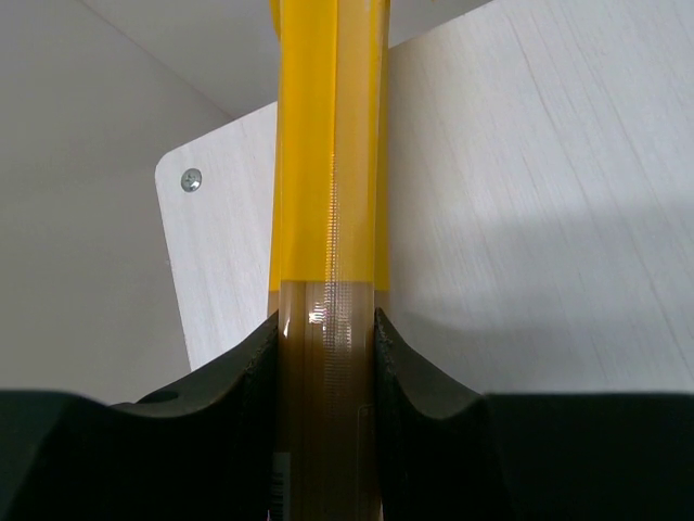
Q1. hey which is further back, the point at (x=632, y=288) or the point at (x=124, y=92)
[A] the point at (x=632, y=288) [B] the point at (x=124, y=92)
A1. [B] the point at (x=124, y=92)

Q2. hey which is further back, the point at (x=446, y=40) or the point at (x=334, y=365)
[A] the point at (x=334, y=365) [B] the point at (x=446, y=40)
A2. [B] the point at (x=446, y=40)

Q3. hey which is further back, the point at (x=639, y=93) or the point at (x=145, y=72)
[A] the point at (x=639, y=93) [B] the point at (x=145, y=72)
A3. [B] the point at (x=145, y=72)

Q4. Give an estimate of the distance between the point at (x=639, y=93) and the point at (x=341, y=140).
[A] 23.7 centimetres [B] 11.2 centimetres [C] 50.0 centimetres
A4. [B] 11.2 centimetres

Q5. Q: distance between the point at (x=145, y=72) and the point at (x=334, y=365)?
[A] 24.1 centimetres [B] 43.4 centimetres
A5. [B] 43.4 centimetres

